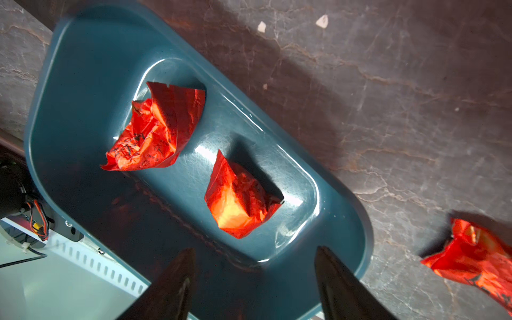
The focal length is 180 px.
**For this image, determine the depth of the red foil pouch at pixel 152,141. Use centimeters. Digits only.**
14.9

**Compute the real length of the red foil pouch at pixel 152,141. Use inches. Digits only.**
3.0

